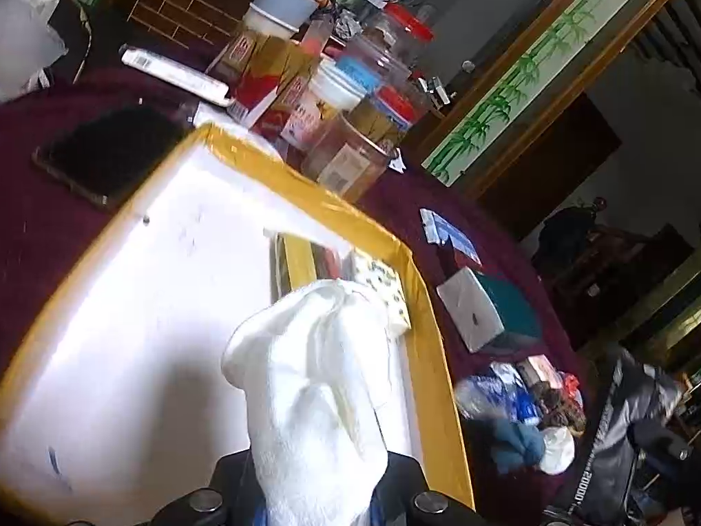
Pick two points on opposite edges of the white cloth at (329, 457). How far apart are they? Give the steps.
True size ≈ 3.2 cm
Endpoints: (254, 459), (387, 456)
Size in the image = sqrt((387 - 254)^2 + (459 - 456)^2) = 133 px
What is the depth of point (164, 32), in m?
1.107
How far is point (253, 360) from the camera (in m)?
0.120
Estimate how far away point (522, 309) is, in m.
0.493
